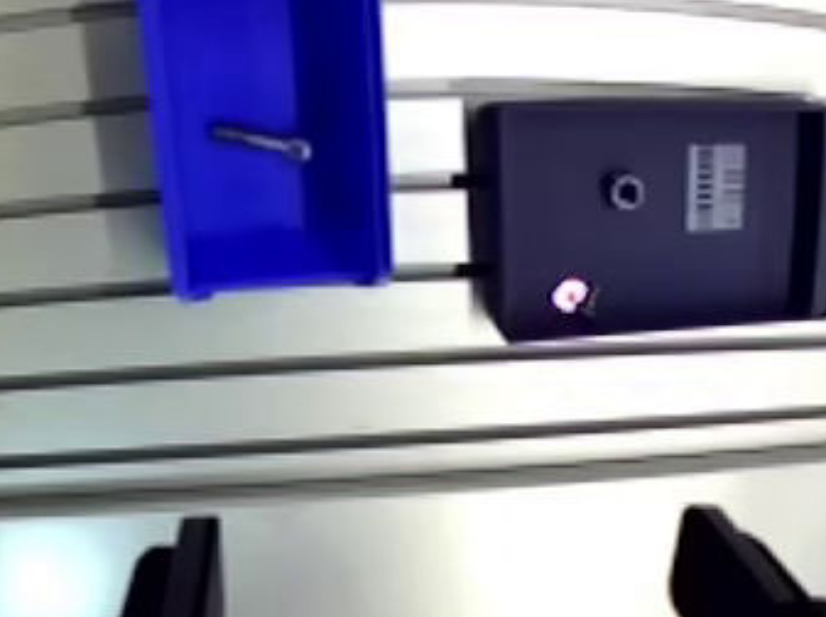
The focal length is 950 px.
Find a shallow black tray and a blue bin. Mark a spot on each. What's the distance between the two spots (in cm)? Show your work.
Shallow black tray: at (685, 263), depth ≈ 49.4 cm
Blue bin: at (231, 246), depth ≈ 47.6 cm
Offset in the image plane ≈ 25.4 cm
Depth offset = 49.4 − 47.6 = 1.8 cm
Total distance = √(offset in the image plane² + depth offset²) = √(25.4² + 1.8²) = 25.5 cm
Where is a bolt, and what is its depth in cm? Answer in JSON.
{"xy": [261, 138], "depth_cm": 45.2}
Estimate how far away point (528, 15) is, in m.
0.440
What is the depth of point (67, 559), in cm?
55.7
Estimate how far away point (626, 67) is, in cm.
45.2
